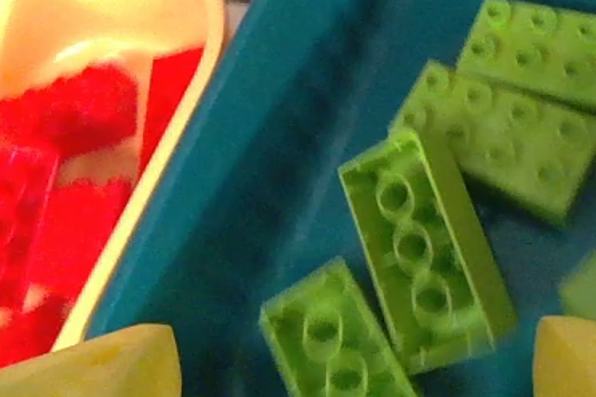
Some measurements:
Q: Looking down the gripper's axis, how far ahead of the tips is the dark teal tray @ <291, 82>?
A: 0.138 meters
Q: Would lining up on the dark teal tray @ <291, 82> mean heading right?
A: no
